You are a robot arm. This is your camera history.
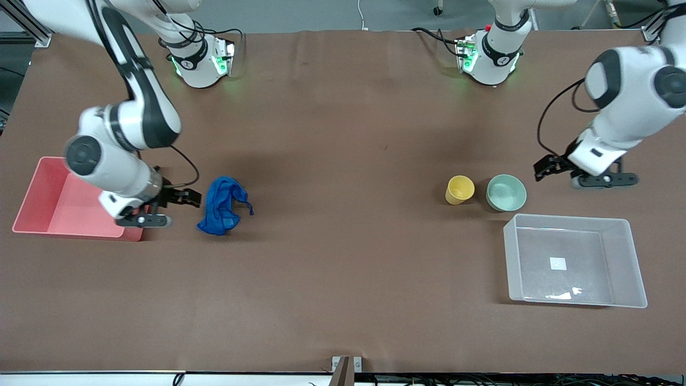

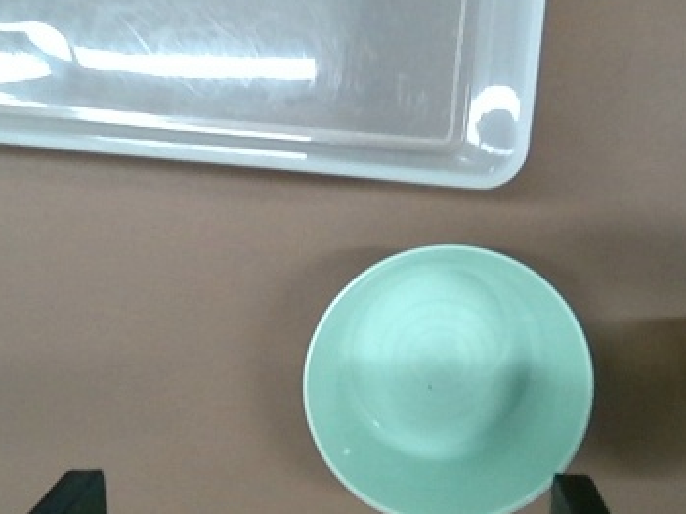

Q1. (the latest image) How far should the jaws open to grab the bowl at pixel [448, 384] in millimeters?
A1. ~120 mm

